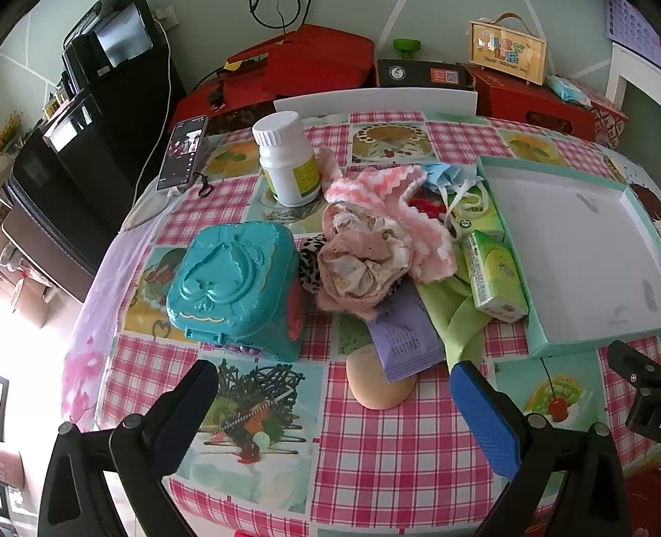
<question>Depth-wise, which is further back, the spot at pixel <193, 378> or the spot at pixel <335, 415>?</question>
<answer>spot at pixel <335, 415></answer>
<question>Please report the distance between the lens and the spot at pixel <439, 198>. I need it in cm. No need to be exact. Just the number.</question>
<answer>26</answer>
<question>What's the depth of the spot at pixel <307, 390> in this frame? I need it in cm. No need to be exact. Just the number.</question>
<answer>19</answer>
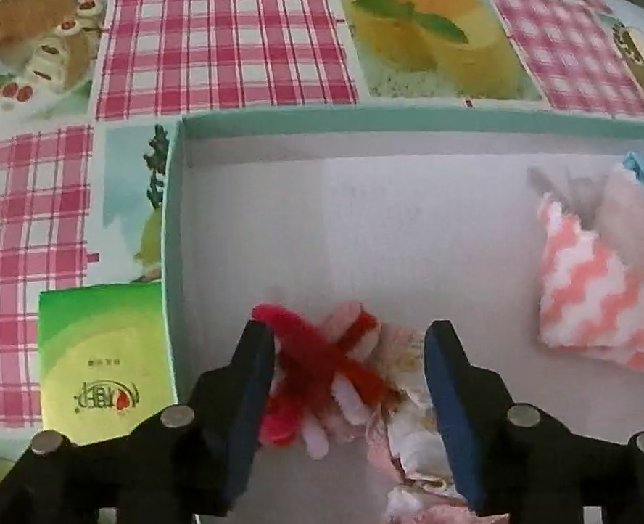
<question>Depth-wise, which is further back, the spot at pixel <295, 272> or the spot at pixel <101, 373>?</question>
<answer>spot at pixel <295, 272></answer>
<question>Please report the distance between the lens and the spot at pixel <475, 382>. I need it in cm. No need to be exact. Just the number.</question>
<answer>9</answer>
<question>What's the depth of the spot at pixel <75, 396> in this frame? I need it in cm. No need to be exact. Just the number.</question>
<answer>11</answer>
